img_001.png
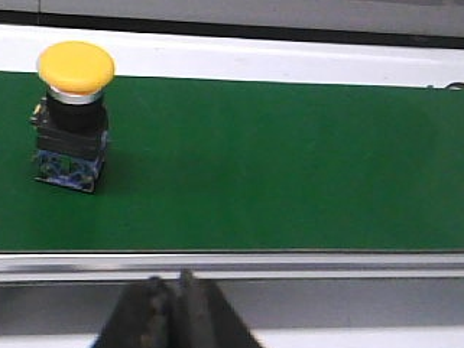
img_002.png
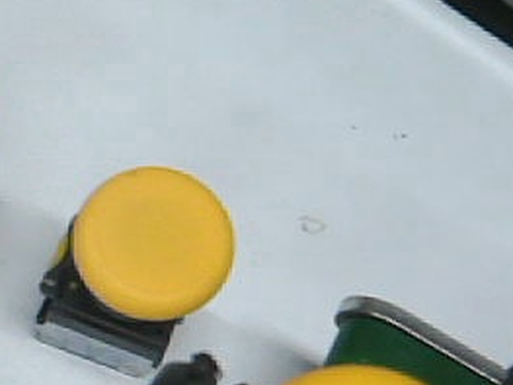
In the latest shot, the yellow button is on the left.
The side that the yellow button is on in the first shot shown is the left.
